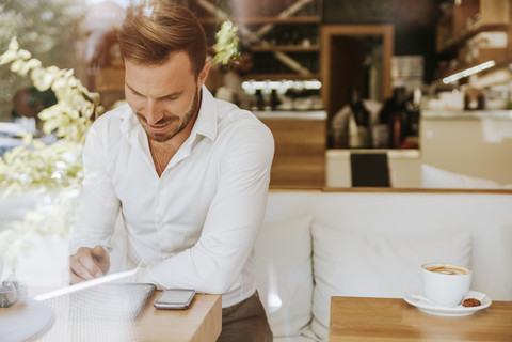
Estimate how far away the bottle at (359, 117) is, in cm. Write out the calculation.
Endpoints: (356, 88), (356, 148)
True size ≈ 34.5 cm
Size in the image = 148 − 88 = 60 px
Focal length ≈ 520 px
Depth = focal length × true size ÷ size in the image = 520 × 34.5 ÷ 60 = 299.0 cm
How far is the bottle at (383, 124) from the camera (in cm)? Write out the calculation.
Endpoints: (388, 99), (386, 148)
True size ≈ 28.8 cm
Size in the image = √((388 − 386)² + (148 − 99)²) = 49 px
Depth = focal length × true size ÷ size in the image = 520 × 28.8 ÷ 49 = 305.6 cm
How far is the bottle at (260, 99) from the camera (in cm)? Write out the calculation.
Endpoints: (258, 89), (261, 110)
True size ≈ 6.6 cm
Size in the image = √((261 − 258)² + (110 − 89)²) = 21 px
Depth = focal length × true size ÷ size in the image = 520 × 6.6 ÷ 21 = 163.4 cm
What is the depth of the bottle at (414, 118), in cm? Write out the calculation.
Endpoints: (415, 88), (412, 148)
True size ≈ 34.0 cm
Size in the image = √((415 − 412)² + (148 − 88)²) = 60 px
Depth = focal length × true size ÷ size in the image = 520 × 34.0 ÷ 60 = 294.7 cm
